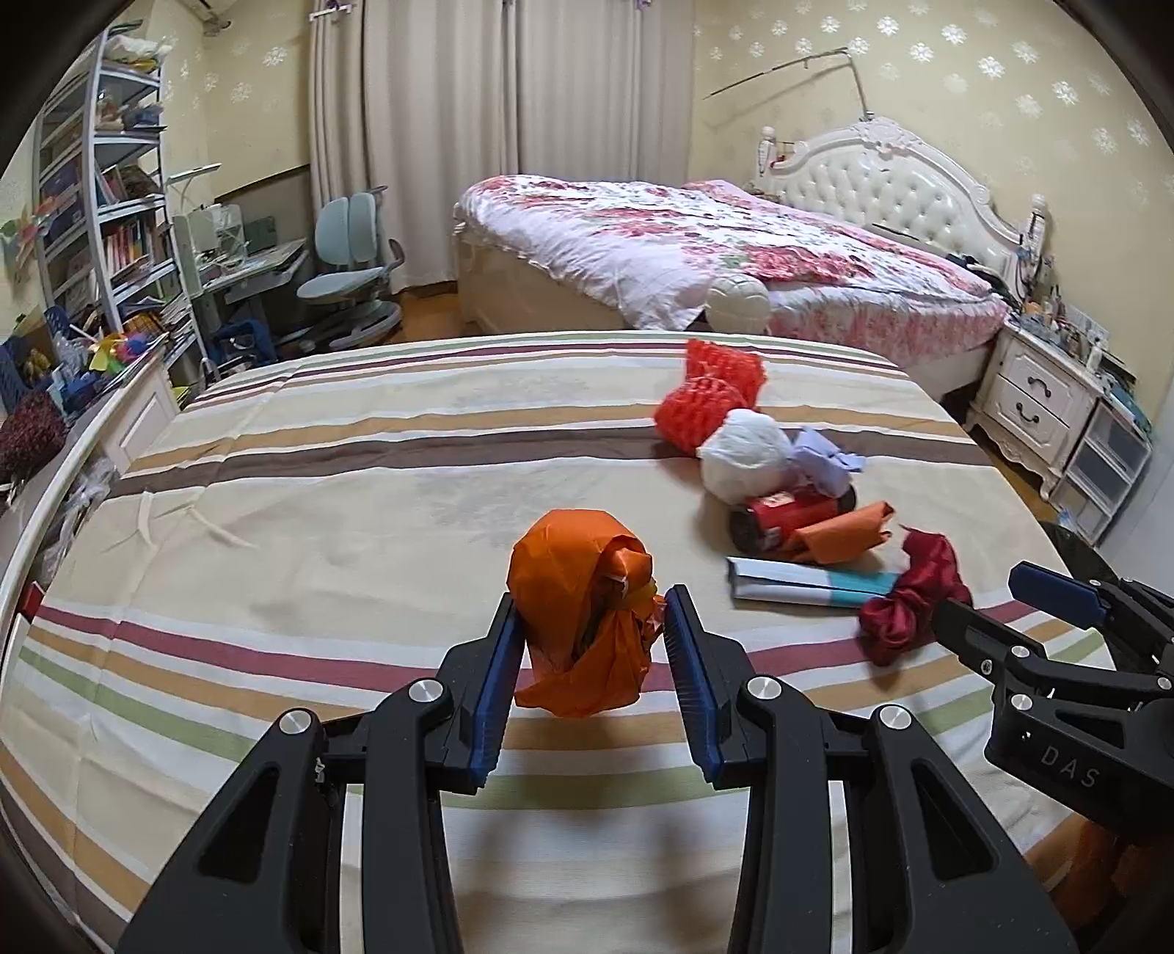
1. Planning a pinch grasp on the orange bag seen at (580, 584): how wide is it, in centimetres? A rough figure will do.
Looks like 3 centimetres.
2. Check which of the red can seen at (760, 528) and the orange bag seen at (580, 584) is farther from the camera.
The red can, it's more distant.
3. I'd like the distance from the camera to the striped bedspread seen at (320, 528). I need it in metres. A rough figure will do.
Around 0.20 metres.
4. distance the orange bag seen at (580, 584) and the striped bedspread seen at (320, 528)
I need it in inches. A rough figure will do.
My estimate is 7 inches.
